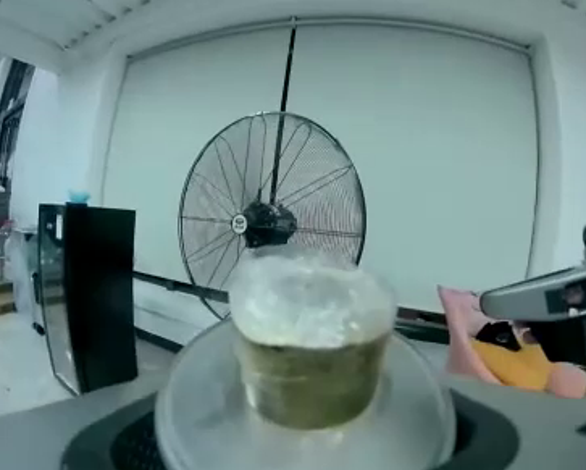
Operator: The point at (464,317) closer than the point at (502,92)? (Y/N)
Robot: Y
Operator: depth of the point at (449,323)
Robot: 97 cm
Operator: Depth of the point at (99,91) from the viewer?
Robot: 185 cm
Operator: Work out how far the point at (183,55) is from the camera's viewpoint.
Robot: 185 cm
